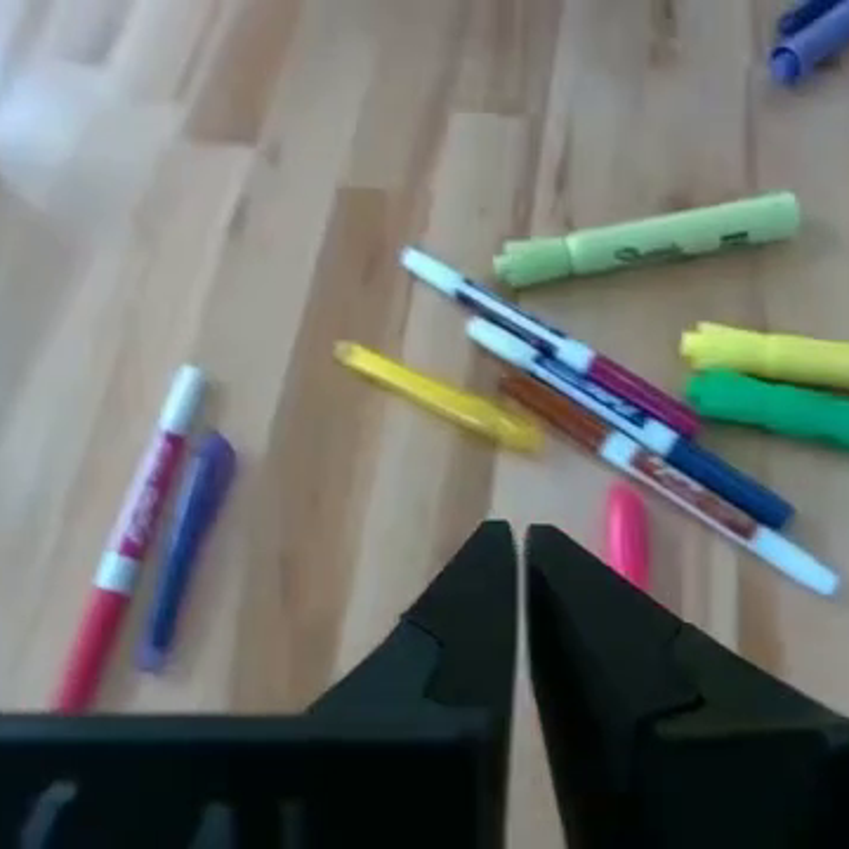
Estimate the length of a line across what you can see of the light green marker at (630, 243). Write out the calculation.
True span ≈ 12.2 cm
Edge pixels: (495, 268), (797, 213)
Span in the image = √((797 - 495)² + (268 - 213)²) = 307 px
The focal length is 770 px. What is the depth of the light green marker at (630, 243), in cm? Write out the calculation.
Distance from the camera = focal length · true span / span in the image = 770 · 12.2 / 307 = 30.6 cm
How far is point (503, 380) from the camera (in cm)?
29.2
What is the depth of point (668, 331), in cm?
30.1
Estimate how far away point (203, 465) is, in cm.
28.1
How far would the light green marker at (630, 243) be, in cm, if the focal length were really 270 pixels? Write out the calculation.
Distance from the camera = focal length · true span / span in the image = 270 · 12.2 / 307 = 10.7 cm
